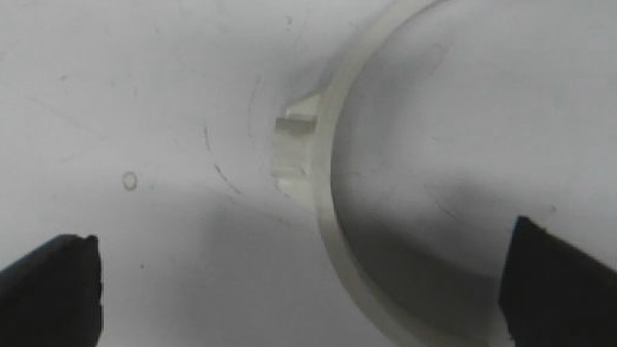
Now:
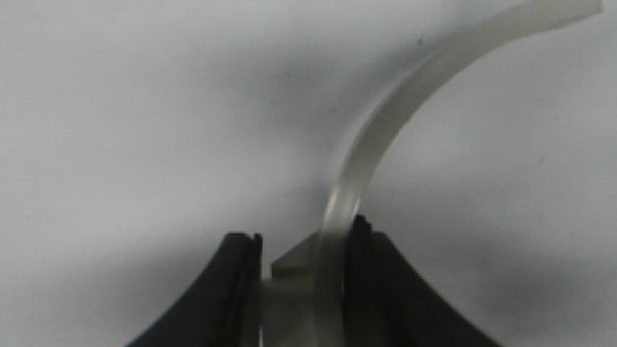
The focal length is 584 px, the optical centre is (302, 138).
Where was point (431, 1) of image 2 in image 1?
out of view
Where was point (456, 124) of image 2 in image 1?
out of view
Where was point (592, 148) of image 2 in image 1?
out of view
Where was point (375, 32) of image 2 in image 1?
out of view
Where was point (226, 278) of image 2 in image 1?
on the gripper
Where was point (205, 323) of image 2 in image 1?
on the gripper
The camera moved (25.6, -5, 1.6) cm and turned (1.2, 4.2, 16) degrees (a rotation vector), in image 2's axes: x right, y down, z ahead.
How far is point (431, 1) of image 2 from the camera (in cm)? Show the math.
Match in image 1: out of view, so can't triangulate
Depth by eye ≈ 18.1 cm
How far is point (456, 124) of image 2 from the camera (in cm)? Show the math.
Match in image 1: out of view, so can't triangulate
Depth by eye ≈ 18.2 cm
